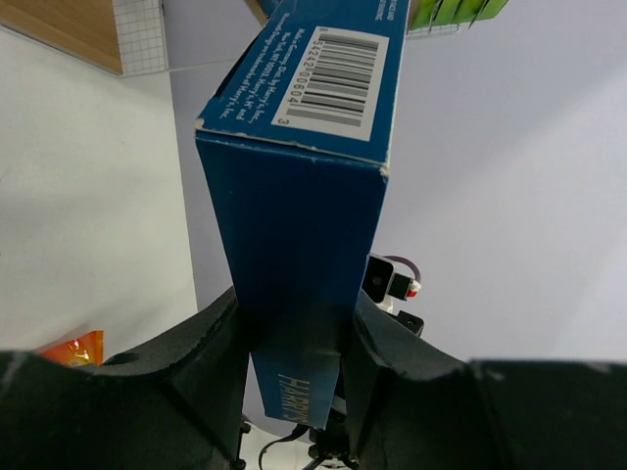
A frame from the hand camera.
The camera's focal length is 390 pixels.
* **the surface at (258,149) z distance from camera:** 0.065 m.
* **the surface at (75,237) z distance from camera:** 0.451 m.
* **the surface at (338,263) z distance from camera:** 0.087 m.
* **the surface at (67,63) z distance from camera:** 0.455 m.
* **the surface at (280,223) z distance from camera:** 0.080 m.
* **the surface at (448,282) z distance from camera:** 0.776 m.
